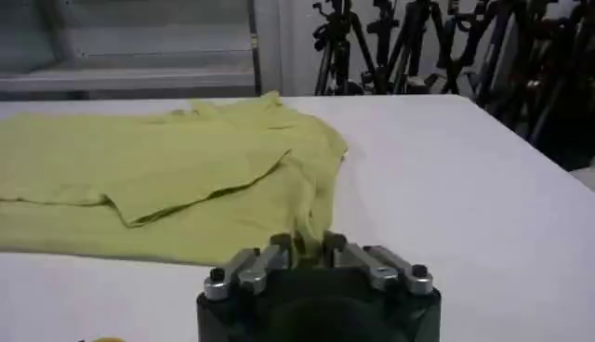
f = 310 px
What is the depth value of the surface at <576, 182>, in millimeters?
283 mm.
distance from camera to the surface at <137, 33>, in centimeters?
125.4 cm.
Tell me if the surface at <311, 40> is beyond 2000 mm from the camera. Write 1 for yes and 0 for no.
0
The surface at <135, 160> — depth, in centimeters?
35.4 cm.
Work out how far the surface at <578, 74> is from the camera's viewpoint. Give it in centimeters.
94.2 cm.
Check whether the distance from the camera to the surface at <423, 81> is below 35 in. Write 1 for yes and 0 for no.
0
